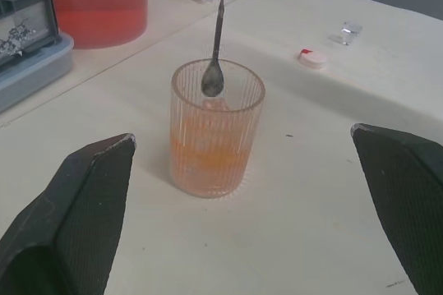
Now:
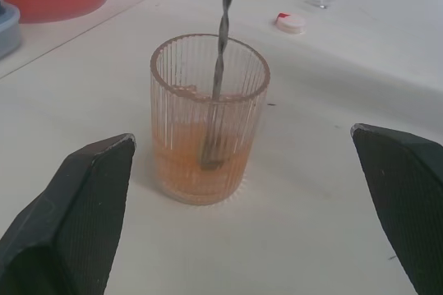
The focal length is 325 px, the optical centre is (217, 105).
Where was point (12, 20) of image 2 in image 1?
[67, 49]
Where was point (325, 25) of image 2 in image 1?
[345, 61]
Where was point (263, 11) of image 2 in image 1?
[287, 46]
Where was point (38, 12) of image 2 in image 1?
[87, 40]
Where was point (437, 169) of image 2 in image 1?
on the gripper
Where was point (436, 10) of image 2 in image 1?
out of view
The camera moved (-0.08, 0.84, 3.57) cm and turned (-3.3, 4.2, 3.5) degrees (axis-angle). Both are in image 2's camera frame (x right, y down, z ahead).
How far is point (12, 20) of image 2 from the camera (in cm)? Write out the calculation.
Same point in image 1: (67, 49)
Lens distortion: too large to triangulate
Depth ≈ 30.8 cm
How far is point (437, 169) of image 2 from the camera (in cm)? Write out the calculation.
Same point in image 1: it moves with the camera, so can't triangulate
Depth ≈ 6.7 cm
